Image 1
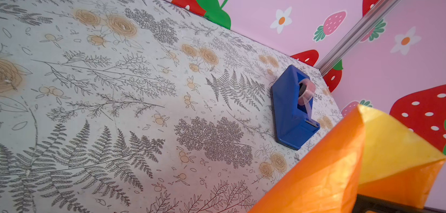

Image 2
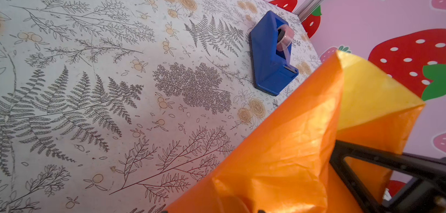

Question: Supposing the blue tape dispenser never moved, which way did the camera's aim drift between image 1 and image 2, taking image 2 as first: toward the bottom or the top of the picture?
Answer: the top

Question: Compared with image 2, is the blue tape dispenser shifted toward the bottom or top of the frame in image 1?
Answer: bottom

